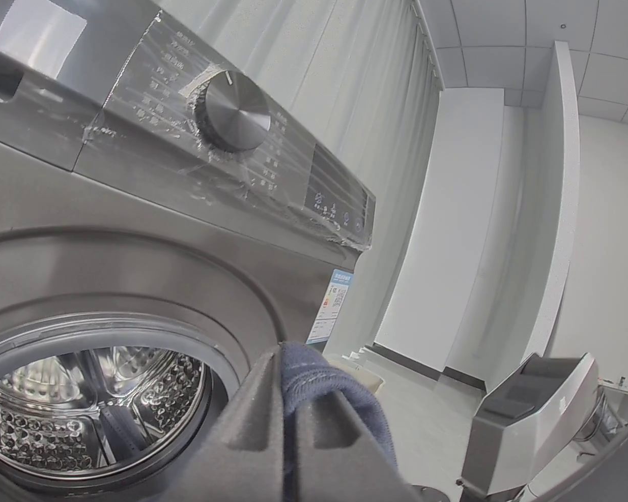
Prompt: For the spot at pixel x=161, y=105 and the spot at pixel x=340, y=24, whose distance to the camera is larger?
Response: The spot at pixel x=340, y=24.

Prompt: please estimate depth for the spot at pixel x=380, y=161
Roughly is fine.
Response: 62 inches.

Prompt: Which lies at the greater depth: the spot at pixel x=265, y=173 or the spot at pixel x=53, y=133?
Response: The spot at pixel x=265, y=173.

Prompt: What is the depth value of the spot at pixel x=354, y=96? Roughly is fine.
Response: 47 inches.

